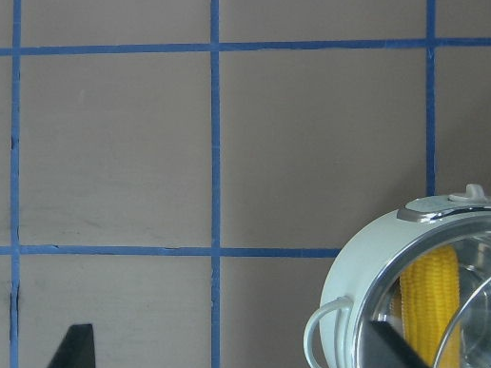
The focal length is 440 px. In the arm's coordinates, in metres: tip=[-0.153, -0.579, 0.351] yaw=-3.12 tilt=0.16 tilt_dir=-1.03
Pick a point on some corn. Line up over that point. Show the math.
Corn: pixel (430, 280)
Where the gripper would land: (226, 234)
Error right in the picture ≈ 0.185 m
Error up in the picture ≈ -0.032 m
Picture right, in the arm's axes = (cos(yaw), sin(yaw)) = (cos(-3.12), sin(-3.12)) = (-1.000, -0.022)
Picture up, in the arm's axes = (-sin(yaw), cos(yaw)) = (0.022, -1.000)
Move = error right * picture right + error up * picture up = 0.185 * (-1.000, -0.022) + (-0.032) * (0.022, -1.000) = (-0.186, 0.028) m
Target = tip + move = (-0.153, -0.579) + (-0.186, 0.028) = (-0.339, -0.551) m
Distance to move = sqrt((-0.186)^2 + 0.028^2) = 0.188 m
Lined up already (within 0.02 m)? 0.188 >= 0.02, so no
